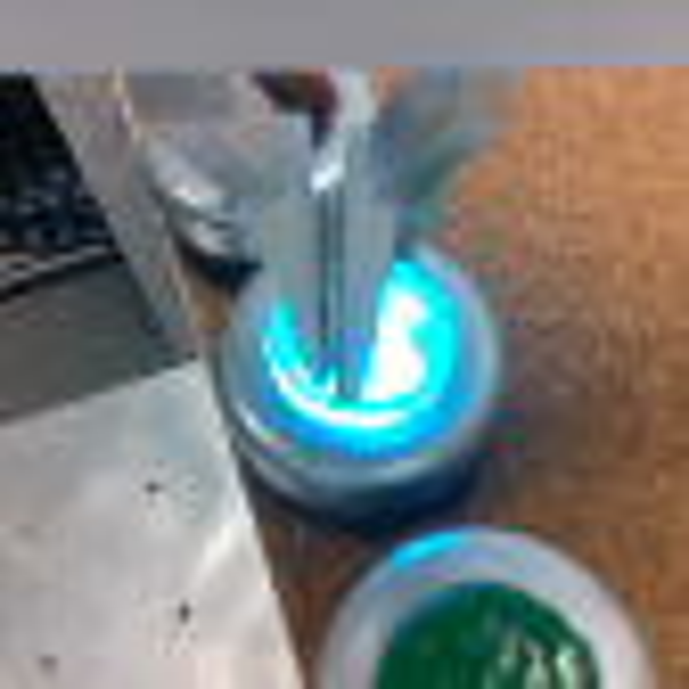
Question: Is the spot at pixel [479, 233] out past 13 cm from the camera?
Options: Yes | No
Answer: Yes

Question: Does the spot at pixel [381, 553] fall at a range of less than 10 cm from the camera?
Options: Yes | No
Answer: No

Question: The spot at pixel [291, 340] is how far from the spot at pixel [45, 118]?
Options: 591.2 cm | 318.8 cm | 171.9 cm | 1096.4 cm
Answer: 171.9 cm

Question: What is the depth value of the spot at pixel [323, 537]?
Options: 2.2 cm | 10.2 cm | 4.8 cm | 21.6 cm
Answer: 21.6 cm

